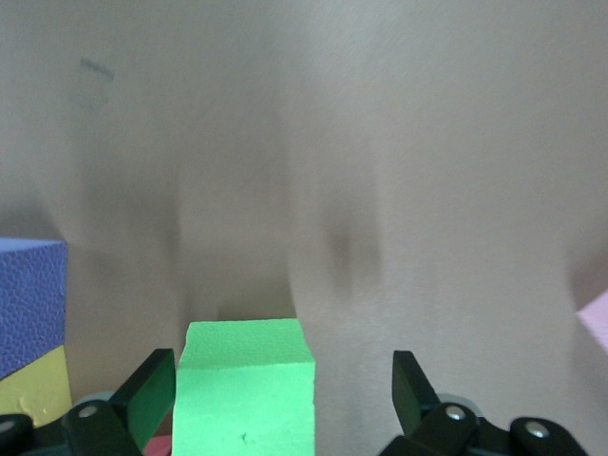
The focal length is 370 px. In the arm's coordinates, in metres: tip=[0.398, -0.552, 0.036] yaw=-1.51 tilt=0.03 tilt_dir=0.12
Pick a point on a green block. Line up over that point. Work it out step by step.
Green block: at (245, 385)
Spot straight below the gripper: (283, 371)
Gap right in the image ≈ -0.015 m
Gap up in the image ≈ 0.001 m
Image right, in the arm's axes = (cos(yaw), sin(yaw)) = (cos(-1.51), sin(-1.51)) = (0.061, -0.998)
Image up, in the arm's axes = (-sin(yaw), cos(yaw)) = (0.998, 0.061)
Move = gap right * image right + gap up * image up = -0.015 * (0.061, -0.998) + 0.001 * (0.998, 0.061) = (0.000, 0.015) m
Goal = tip + move = (0.398, -0.552) + (0.000, 0.015) = (0.398, -0.537) m
Distance to move = sqrt(0.000^2 + 0.015^2) = 0.015 m
Already lined up (within 0.02 m)? 0.015 < 0.02, so yes
